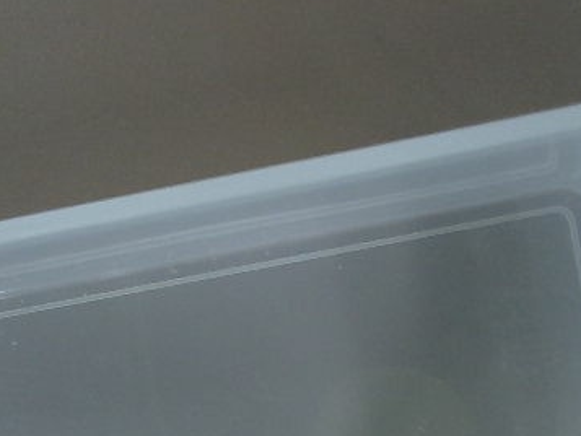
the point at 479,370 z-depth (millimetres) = 242
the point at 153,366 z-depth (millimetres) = 243
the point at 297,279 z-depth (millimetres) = 244
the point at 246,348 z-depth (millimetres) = 243
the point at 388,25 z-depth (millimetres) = 251
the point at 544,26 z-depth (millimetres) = 250
